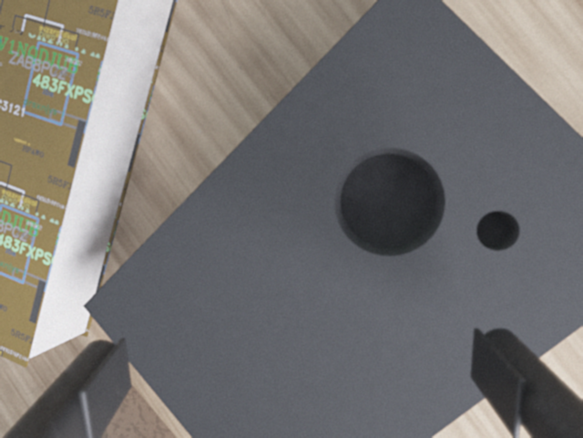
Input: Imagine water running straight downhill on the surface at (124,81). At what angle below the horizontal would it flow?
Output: 90°
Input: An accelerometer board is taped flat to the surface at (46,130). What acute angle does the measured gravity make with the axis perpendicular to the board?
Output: 0°
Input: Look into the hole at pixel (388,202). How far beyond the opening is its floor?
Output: 21 mm
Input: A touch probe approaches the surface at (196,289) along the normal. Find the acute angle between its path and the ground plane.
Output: 90°
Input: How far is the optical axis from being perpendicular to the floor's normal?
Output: 78°
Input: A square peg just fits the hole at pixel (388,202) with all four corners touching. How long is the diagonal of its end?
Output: 32 mm
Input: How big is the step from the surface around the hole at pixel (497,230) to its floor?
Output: 11 mm
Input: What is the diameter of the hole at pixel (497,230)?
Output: 11 mm
